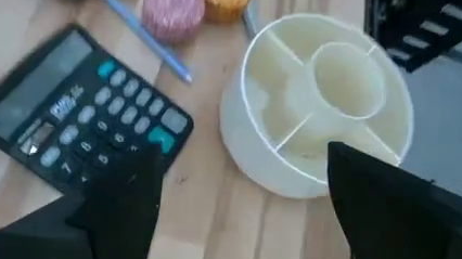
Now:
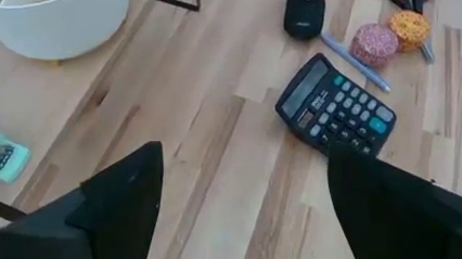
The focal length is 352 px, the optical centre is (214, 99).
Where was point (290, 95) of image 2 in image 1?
[5, 98]
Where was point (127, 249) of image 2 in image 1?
on the gripper
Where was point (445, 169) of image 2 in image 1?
[251, 194]
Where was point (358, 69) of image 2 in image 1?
[150, 48]
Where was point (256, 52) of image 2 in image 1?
out of view
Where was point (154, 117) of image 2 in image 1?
out of view
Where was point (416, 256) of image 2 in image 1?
on the gripper
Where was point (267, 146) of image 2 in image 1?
out of view
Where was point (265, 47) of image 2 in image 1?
[6, 6]
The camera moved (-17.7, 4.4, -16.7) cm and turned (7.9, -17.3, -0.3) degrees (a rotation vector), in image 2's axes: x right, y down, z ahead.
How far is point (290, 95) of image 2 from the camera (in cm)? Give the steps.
In image 1: (5, 98)
Lens distortion: small
Corrected for the turn = (5, 98) rotated by (-7.9, 17.3, 0.3) degrees = (129, 144)
Shift in x = 129 − 290 = -161 px
Pixels from centre = 129 − 214 = -85 px
Depth = (focal length × move right − pixels from centre × move ahead) / shift = (352 × (-17.7) − (-85) × (-16.7)) / (-161) = (-6230.4 − 1419.5) / (-161) = -7649.9 / (-161) = 47.5 cm
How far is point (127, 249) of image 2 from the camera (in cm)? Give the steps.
In image 1: it moves with the camera, so can't triangulate
Depth by eye ≈ 7.6 cm
